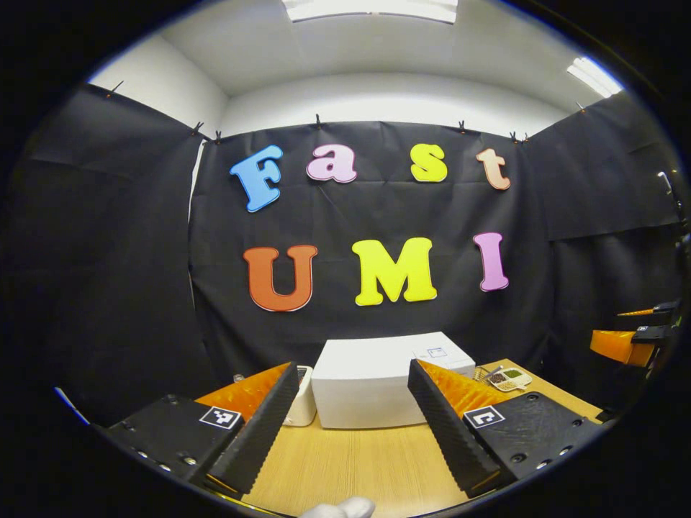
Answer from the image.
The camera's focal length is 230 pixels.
The estimated depth of the divided dish near (510, 376) from the camera is 55.2 centimeters.
Along the camera's viewing axis, the spot at pixel (380, 274) is 90.1 centimeters out.
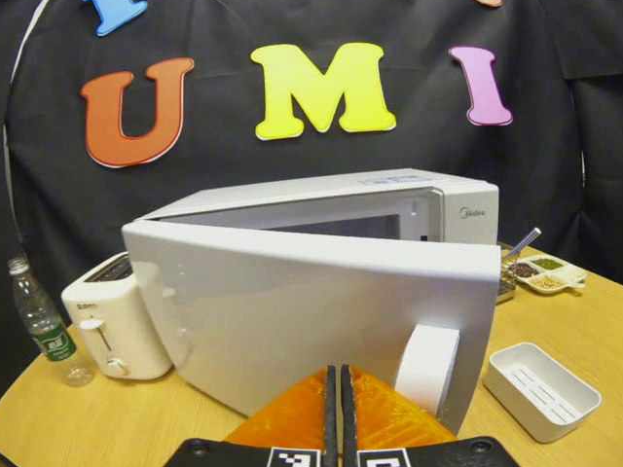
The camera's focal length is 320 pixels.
The estimated depth of the white microwave door near (311, 315) from the camera is 16.0 centimeters.
Along the camera's viewing axis, the spot at pixel (525, 427) is 18.6 centimeters out.
